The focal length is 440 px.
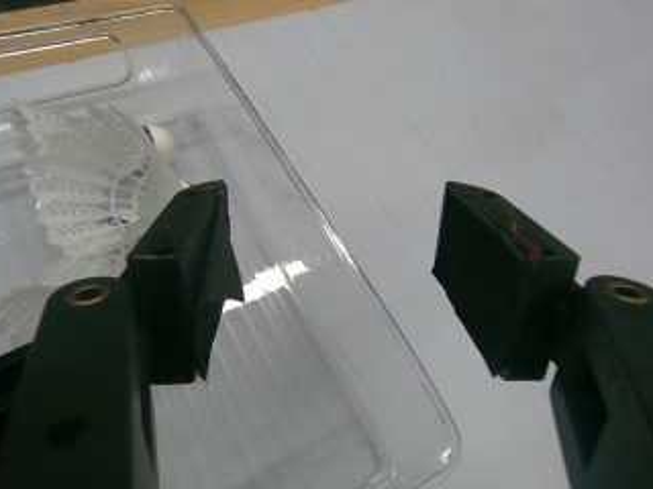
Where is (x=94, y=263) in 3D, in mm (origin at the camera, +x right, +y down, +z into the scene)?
(-96, 8, 179)

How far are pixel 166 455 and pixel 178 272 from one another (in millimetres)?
155

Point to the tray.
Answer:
[360,306]

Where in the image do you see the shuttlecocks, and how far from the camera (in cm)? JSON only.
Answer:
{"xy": [82, 188], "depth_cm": 20.5}

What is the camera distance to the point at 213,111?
0.993ft

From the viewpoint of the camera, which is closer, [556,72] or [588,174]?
[588,174]

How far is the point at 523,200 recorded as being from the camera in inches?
12.08

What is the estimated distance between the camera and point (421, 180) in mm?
301

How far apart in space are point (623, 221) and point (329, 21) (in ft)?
0.900

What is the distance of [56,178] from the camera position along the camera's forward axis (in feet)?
0.646

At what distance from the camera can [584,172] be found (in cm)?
33.1

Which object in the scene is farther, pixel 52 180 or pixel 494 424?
pixel 494 424

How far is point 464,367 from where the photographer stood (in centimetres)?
23.9

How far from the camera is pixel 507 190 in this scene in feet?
1.015

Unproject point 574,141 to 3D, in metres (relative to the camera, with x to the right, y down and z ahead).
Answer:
(0.191, -0.080, 0.347)

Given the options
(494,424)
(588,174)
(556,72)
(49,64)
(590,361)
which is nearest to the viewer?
(590,361)

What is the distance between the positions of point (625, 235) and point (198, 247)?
31.6cm

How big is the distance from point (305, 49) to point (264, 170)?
12.8 cm

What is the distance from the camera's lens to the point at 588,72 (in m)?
0.396
